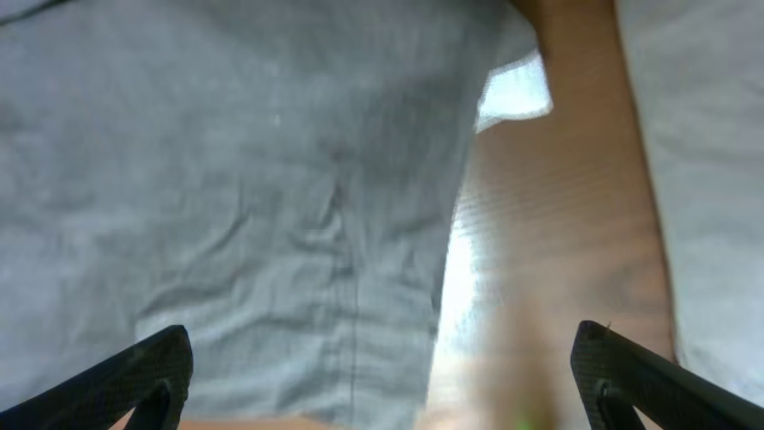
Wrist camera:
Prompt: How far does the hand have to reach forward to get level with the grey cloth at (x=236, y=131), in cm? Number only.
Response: 12.2

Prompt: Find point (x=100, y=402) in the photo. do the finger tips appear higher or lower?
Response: higher

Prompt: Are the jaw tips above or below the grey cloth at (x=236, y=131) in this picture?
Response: below

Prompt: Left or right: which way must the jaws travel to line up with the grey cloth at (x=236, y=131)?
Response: left

